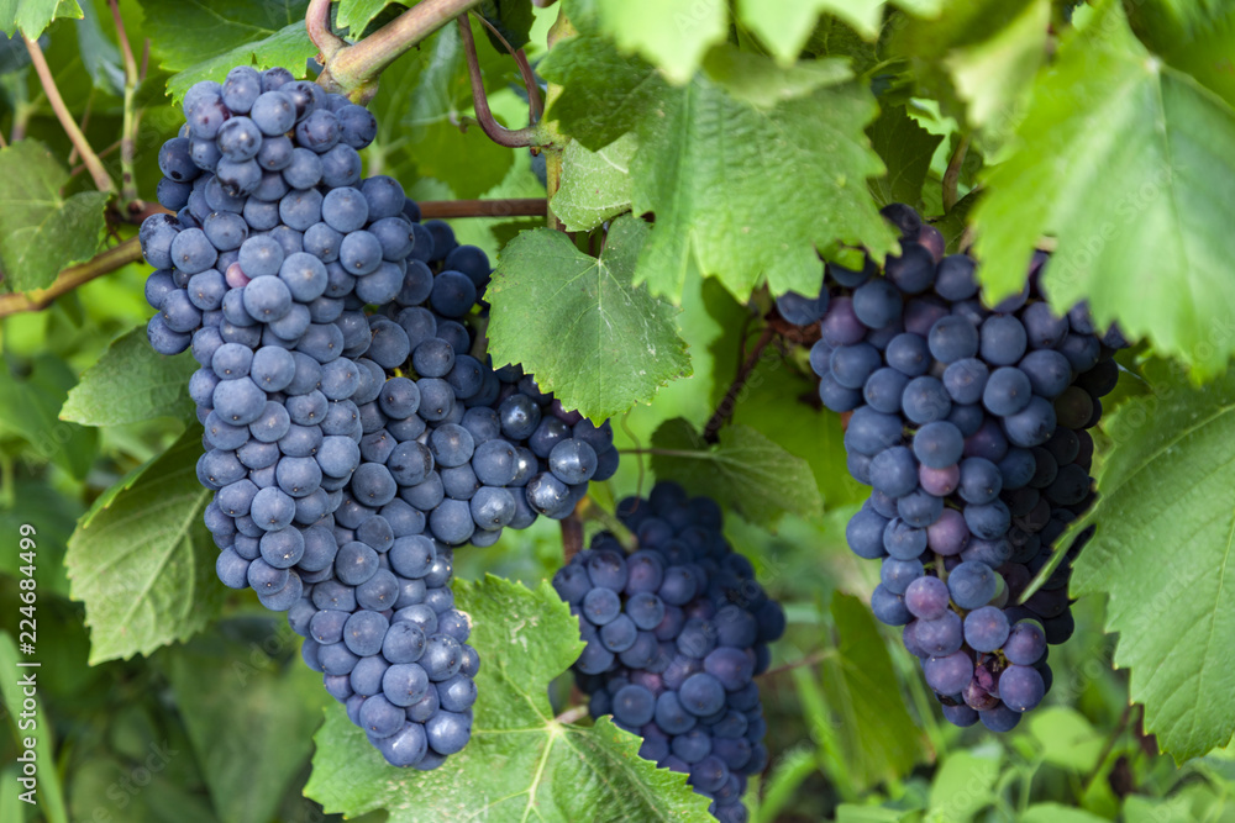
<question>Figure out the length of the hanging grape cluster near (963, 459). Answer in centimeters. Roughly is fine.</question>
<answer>About 15 centimeters.</answer>
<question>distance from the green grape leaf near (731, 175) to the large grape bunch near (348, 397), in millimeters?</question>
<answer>About 129 millimeters.</answer>
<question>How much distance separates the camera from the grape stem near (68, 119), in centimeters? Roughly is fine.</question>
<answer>About 49 centimeters.</answer>
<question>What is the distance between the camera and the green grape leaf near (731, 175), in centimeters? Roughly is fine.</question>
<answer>About 34 centimeters.</answer>
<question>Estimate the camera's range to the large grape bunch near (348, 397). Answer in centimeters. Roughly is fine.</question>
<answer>About 37 centimeters.</answer>
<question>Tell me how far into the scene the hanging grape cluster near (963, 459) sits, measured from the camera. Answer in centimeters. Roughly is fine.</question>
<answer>About 36 centimeters.</answer>
